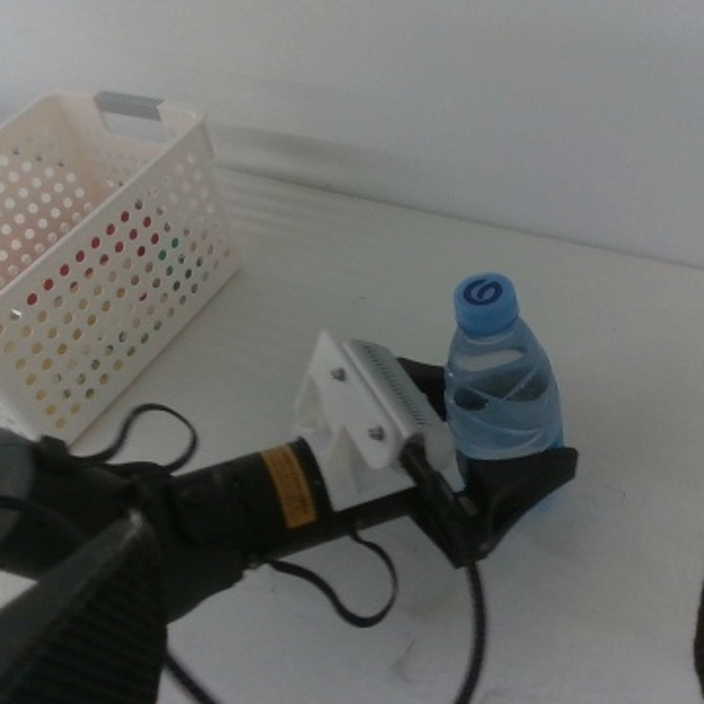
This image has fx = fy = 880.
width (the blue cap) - 3.0 cm
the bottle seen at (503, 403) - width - 5.3 cm
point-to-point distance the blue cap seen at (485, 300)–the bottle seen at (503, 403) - 5.8 cm
